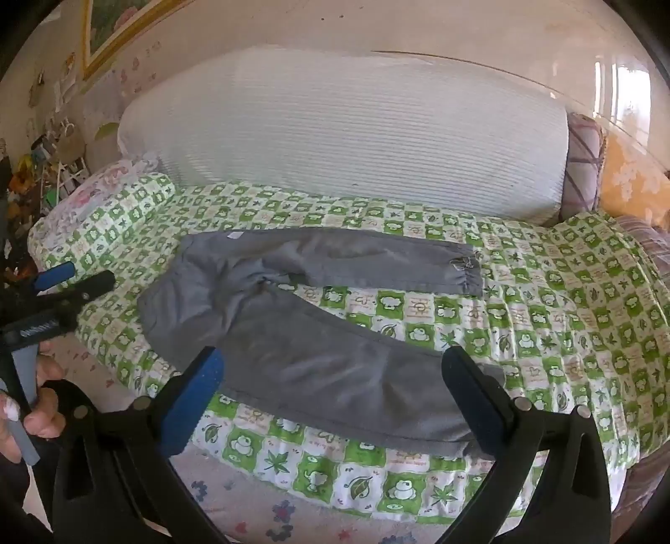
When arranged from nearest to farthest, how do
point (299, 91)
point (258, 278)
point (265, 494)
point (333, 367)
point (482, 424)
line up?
point (482, 424)
point (265, 494)
point (333, 367)
point (258, 278)
point (299, 91)

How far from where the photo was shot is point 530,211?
18.77 inches

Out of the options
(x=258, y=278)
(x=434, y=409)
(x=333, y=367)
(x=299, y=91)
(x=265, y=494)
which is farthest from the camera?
(x=299, y=91)

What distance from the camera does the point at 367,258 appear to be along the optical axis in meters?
0.388

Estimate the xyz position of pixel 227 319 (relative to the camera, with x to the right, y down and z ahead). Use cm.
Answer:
(-13.6, 5.5, 31.4)

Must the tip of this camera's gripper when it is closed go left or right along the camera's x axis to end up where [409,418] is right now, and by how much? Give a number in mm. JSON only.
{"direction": "right", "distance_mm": 70}

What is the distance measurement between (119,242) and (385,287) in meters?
0.632

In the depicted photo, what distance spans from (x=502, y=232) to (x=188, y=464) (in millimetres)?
601

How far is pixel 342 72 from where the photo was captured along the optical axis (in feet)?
1.379

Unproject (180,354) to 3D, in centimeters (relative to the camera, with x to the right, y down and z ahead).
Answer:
(-19.4, 9.9, 27.9)

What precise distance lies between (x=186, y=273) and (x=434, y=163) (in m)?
0.528

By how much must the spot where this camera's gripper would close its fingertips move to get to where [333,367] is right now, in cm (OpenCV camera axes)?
(0.0, 5.8, 13.2)

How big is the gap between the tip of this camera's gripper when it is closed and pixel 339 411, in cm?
12.7

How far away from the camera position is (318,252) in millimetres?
397

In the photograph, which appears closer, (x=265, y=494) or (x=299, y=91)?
(x=265, y=494)

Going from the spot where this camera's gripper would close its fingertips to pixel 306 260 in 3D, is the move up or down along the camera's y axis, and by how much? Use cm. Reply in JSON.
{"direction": "up", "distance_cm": 6.1}

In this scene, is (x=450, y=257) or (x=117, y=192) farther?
(x=117, y=192)

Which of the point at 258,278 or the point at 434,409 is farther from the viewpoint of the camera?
the point at 258,278

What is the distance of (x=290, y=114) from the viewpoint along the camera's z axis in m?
0.503

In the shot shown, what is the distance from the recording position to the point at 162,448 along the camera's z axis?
0.051 metres

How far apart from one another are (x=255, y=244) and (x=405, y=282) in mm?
246

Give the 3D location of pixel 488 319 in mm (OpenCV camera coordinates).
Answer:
(200, 55, 286)

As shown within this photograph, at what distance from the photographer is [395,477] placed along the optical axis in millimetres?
164

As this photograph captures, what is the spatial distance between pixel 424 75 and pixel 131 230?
0.777m

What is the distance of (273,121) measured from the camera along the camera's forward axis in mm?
521

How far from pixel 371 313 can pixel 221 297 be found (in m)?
0.206

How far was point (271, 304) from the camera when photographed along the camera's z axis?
0.322 m
